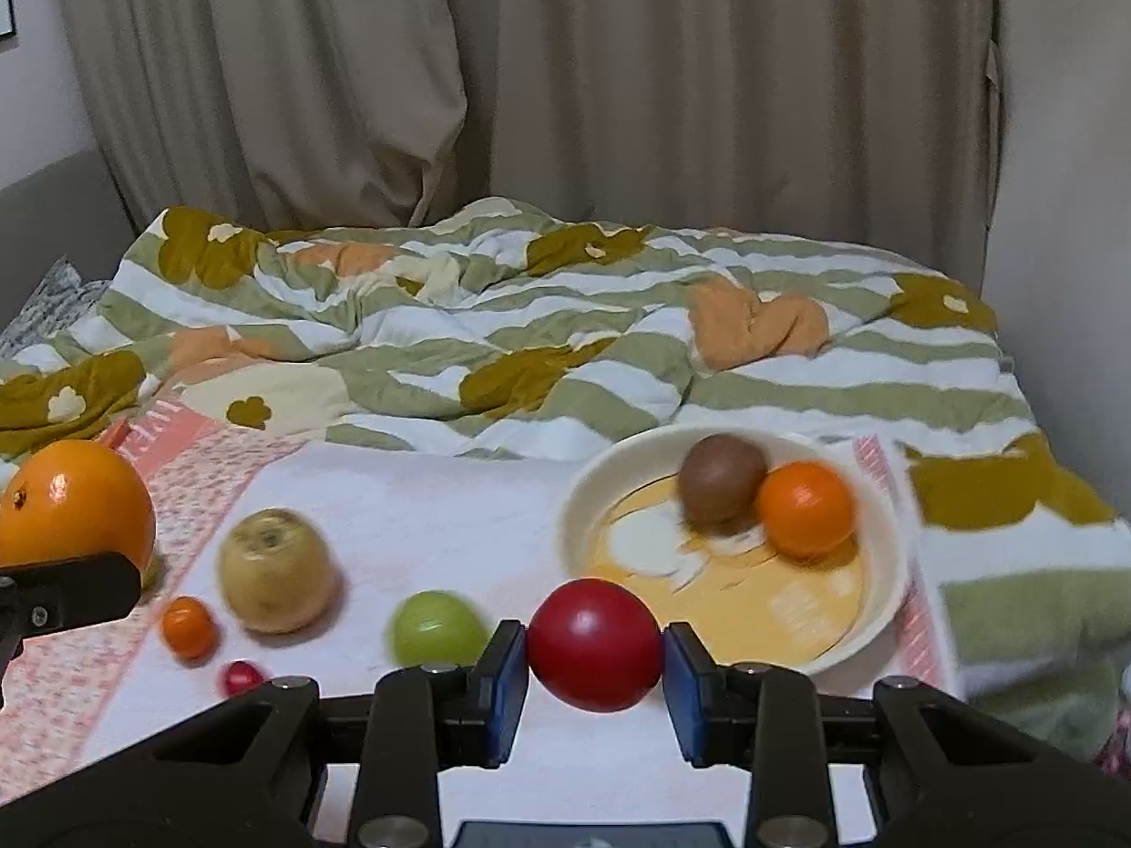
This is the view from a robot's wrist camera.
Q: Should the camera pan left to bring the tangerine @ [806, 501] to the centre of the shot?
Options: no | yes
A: no
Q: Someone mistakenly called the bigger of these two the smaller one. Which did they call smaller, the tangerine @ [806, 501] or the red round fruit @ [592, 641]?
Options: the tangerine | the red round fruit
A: the tangerine
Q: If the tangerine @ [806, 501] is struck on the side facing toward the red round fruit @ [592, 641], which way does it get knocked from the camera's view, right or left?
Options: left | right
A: right
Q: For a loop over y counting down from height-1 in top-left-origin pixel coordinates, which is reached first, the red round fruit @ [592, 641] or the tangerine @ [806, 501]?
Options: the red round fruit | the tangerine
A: the red round fruit
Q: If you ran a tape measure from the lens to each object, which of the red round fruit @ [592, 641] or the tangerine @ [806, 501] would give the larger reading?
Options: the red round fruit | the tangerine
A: the tangerine
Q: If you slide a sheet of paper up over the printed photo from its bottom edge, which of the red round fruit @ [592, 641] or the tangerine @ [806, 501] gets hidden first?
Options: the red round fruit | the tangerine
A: the red round fruit
